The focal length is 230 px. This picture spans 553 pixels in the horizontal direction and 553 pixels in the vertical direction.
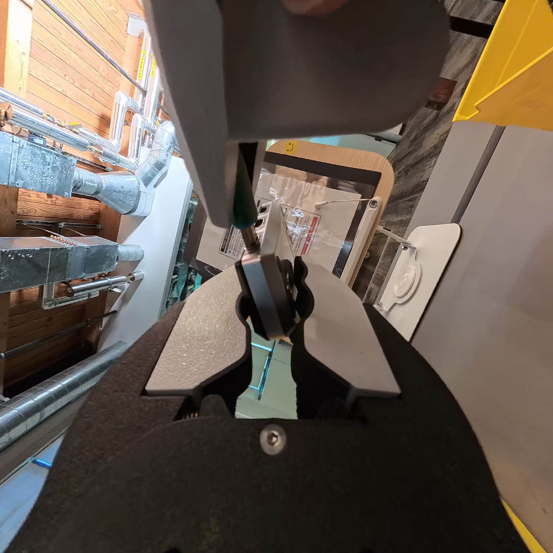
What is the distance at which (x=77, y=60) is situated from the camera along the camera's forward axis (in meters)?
2.173

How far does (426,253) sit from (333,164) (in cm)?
22.6

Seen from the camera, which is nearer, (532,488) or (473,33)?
(532,488)

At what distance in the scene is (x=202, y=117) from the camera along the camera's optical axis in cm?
5.4

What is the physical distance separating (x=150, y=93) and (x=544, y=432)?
10.796 ft

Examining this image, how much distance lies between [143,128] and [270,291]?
9.996 feet

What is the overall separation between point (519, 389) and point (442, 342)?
0.107 m

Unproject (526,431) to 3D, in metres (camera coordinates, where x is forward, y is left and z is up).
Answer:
(0.188, -0.202, -0.125)

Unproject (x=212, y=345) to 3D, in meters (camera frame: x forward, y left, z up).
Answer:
(0.075, 0.021, -0.022)

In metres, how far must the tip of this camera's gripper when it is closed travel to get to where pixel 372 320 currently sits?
0.073

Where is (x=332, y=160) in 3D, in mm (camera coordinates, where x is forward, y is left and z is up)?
(377, -92, 188)

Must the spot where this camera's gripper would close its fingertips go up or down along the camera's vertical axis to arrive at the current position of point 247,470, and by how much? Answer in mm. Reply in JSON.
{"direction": "down", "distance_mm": 46}

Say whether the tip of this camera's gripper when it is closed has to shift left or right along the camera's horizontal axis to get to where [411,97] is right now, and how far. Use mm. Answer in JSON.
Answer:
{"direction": "right", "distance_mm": 31}

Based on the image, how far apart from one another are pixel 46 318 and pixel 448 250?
378.6cm

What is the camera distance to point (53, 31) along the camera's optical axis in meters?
1.935

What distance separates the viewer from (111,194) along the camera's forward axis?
89.19 inches

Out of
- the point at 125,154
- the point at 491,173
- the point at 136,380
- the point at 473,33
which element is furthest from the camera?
the point at 125,154

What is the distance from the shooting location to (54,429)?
2.562 metres

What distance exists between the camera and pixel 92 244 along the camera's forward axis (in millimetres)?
2164

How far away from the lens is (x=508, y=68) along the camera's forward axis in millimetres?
247

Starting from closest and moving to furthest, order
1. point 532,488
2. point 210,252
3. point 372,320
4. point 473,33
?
1. point 372,320
2. point 532,488
3. point 210,252
4. point 473,33

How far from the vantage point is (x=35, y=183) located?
162.5cm

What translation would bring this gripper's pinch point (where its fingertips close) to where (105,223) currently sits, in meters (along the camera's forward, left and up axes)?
(2.800, 2.164, 0.662)

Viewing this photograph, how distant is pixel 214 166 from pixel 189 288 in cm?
472.0

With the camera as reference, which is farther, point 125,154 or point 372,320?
point 125,154

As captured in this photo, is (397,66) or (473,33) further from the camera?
(473,33)

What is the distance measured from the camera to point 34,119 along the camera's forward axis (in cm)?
149.0
